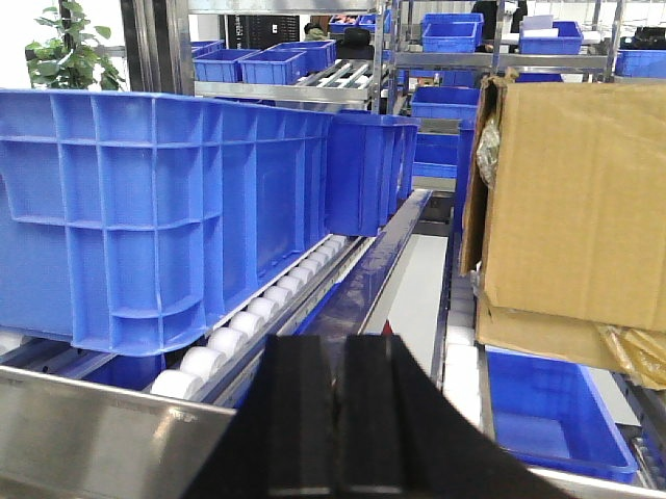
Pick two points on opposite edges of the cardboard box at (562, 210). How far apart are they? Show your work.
Actual size: about 21.4 cm
Endpoints: (562, 83), (562, 359)
Size in the image = 359 - 83 = 276 px
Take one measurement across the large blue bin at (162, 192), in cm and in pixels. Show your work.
Actual size: about 17.9 cm
Endpoints: (156, 353), (166, 95)
Size in the image = sqrt((166 - 156)^2 + (353 - 95)^2) = 258 px
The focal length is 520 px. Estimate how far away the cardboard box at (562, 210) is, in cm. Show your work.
Distance from the camera = focal length * actual size / size in the image = 520 * 21.4 / 276 = 40.3 cm
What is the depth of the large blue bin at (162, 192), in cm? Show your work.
Distance from the camera = focal length * actual size / size in the image = 520 * 17.9 / 258 = 36.1 cm
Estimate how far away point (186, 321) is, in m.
0.39
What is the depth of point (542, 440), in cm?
121.4
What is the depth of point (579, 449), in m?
1.15
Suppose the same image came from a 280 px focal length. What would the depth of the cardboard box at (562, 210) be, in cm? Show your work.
Distance from the camera = focal length * actual size / size in the image = 280 * 21.4 / 276 = 21.7 cm
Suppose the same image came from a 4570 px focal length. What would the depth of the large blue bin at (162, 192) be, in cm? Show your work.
Distance from the camera = focal length * actual size / size in the image = 4570 * 17.9 / 258 = 317.1 cm
